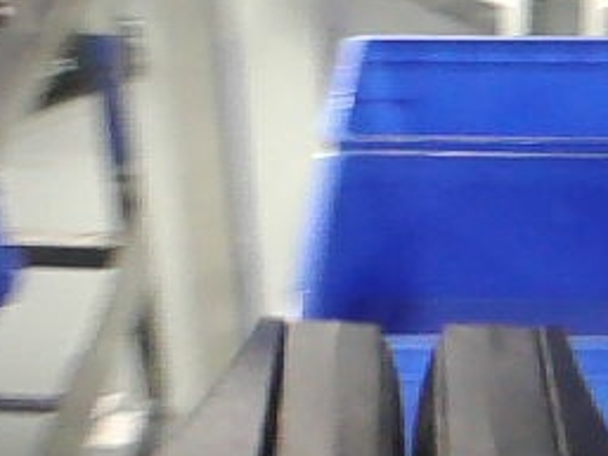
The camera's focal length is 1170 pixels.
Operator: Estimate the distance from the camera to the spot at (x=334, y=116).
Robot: Looks like 114.9 centimetres.
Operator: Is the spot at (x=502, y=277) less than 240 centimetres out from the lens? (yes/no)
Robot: Yes
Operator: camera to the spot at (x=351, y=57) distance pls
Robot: Roughly 131.7 centimetres from the viewpoint.
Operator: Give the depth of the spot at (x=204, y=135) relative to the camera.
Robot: About 67.0 centimetres from the camera.
